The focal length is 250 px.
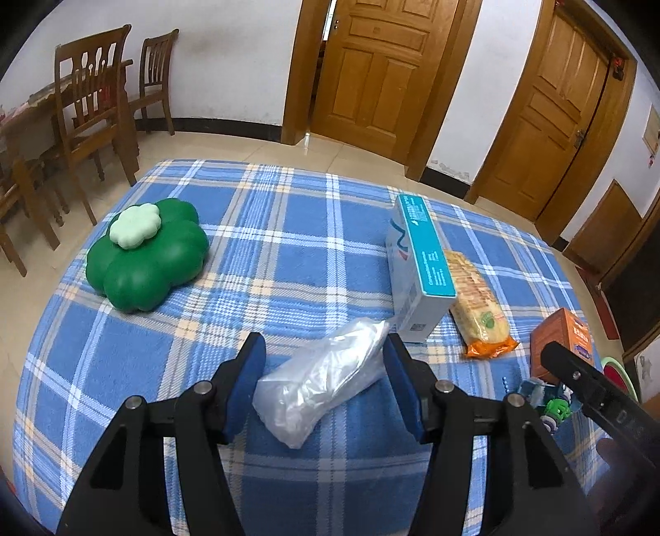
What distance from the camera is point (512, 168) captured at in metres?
1.446

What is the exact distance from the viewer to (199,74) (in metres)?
1.242

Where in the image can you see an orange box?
(564, 339)

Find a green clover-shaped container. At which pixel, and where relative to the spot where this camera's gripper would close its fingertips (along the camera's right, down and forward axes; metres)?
[149, 256], offset (-0.106, -0.045, -0.006)

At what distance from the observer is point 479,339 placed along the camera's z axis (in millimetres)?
136

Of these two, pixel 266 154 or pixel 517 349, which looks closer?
pixel 517 349

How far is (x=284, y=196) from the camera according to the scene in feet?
0.731

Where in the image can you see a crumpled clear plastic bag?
(326,379)

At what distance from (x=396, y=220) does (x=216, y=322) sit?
0.430 feet

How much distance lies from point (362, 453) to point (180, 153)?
186.6 centimetres

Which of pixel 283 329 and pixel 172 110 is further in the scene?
pixel 172 110

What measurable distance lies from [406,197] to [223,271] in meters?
0.134

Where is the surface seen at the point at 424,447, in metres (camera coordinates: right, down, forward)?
(0.052, 0.094, 0.105)

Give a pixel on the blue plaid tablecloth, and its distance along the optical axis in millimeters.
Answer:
(289,231), 193 millimeters

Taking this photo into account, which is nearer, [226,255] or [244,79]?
[226,255]

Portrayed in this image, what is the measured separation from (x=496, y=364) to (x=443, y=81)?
5.143ft

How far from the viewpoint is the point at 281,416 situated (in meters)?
0.086

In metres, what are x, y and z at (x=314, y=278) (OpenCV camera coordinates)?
(-0.009, 0.003, 0.169)

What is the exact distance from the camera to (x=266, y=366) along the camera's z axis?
4.88 inches

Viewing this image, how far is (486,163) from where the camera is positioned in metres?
1.320

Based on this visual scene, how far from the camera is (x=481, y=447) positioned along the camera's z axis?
0.342ft
